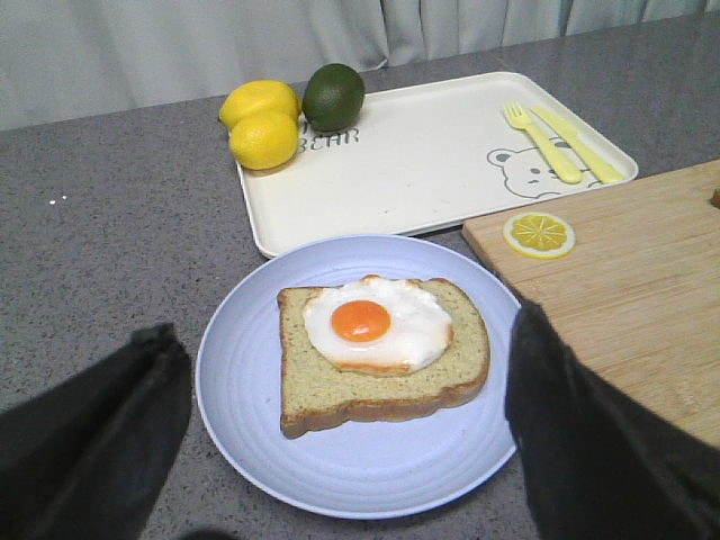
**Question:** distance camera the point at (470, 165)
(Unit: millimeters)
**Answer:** 571 mm

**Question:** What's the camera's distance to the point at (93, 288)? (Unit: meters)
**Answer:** 0.462 m

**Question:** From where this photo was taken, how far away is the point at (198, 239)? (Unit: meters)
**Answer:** 0.504 m

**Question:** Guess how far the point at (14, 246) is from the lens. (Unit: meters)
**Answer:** 0.507 m

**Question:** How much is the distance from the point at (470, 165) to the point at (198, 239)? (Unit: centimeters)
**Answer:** 28.1 cm

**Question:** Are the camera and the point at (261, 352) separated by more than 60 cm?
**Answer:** no

